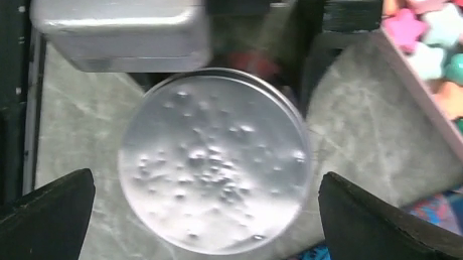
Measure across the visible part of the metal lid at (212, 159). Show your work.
Actual size ≈ 8.0 cm
Endpoints: (133, 120), (302, 204)
Size in pixels = √((302 - 133)² + (204 - 120)²) = 189 px
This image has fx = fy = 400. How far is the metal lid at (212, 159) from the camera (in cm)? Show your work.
Depth = focal length · actual size / size in pixels = 400 · 8.0 / 189 = 16.9 cm
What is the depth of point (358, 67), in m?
0.244
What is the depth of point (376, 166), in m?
0.264
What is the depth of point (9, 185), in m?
0.315
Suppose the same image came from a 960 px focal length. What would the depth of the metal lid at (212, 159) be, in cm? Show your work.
Depth = focal length · actual size / size in pixels = 960 · 8.0 / 189 = 40.6 cm
